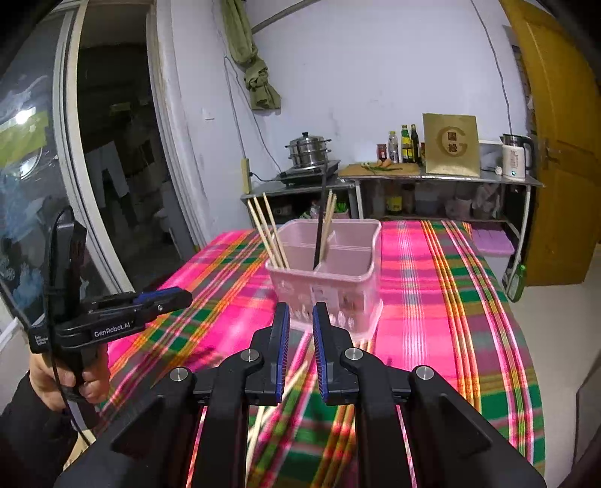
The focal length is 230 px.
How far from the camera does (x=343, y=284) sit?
0.26 meters

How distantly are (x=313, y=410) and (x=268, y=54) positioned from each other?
79.13 inches

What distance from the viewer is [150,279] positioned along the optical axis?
2205mm

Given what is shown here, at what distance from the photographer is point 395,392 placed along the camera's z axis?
0.06 metres

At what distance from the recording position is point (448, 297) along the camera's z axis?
0.32 m

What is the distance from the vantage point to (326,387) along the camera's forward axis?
2.57 inches

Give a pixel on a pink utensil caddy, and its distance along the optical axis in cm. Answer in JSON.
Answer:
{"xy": [326, 281], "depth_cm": 27.2}

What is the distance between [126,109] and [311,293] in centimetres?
330.0

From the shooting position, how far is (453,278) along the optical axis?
35.2cm

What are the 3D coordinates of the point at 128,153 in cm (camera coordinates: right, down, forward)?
(-213.3, -123.0, 211.2)

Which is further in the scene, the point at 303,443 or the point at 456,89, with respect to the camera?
the point at 456,89

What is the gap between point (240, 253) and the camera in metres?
0.63

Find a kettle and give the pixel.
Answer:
(516, 155)

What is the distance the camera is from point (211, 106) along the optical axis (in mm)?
1125

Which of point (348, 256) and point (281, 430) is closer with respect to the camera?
point (281, 430)

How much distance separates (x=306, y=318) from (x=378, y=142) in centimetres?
143.1

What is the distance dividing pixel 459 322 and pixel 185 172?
134.9 cm

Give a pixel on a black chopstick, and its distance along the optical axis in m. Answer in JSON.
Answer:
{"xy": [319, 229], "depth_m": 0.285}

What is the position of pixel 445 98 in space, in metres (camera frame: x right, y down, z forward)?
(0.934, -0.984, 1.008)

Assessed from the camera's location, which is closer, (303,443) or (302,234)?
(303,443)
